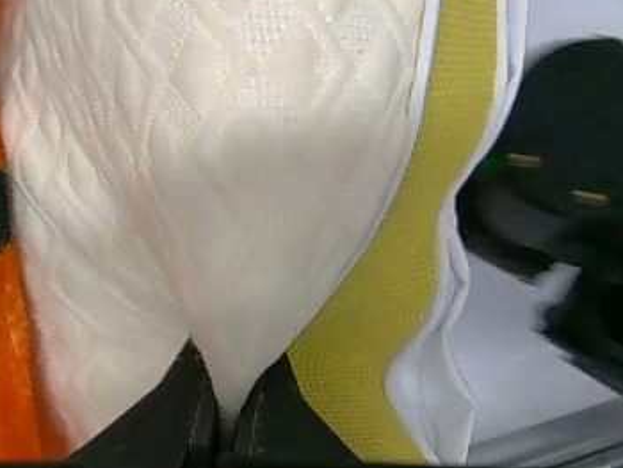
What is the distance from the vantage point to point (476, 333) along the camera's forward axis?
0.509 metres

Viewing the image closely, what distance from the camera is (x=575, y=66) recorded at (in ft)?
0.767

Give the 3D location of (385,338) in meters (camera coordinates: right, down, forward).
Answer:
(0.014, 0.021, 0.142)

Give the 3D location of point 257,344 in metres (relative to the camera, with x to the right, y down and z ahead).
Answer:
(-0.010, 0.020, 0.129)

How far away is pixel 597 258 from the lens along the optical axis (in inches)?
10.67

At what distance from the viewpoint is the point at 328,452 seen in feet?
0.296

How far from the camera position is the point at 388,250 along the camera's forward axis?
0.140 m

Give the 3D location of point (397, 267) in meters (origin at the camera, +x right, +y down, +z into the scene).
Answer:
(0.017, 0.006, 0.141)

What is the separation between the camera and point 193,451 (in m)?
0.088

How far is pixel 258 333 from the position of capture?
0.422 ft

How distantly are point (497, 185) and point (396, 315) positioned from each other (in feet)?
0.378

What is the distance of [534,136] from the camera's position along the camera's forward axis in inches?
8.93

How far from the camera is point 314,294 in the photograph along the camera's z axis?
129mm
